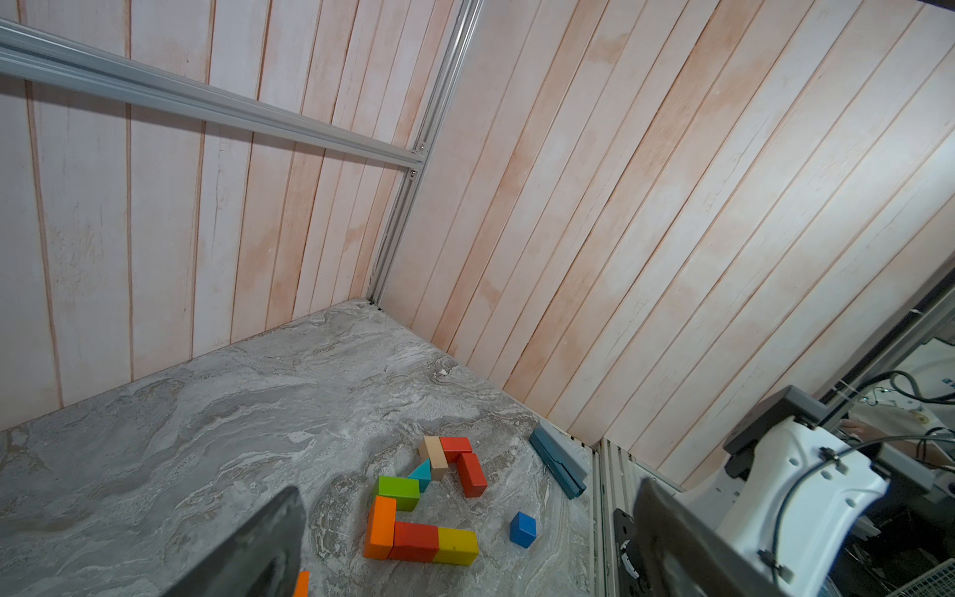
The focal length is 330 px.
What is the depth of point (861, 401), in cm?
63.5
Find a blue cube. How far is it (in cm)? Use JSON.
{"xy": [522, 525], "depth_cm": 51.0}
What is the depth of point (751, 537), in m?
0.243
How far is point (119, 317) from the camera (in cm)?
41.4
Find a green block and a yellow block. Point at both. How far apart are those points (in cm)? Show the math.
Green block: at (396, 488), depth ≈ 47.0 cm
Yellow block: at (455, 542), depth ≈ 44.5 cm
Offset across the image ≈ 10.1 cm
Depth offset = 47.0 − 44.5 = 2.5 cm
Total distance = √(offset across the image² + depth offset²) = √(10.1² + 2.5²) = 10.4 cm
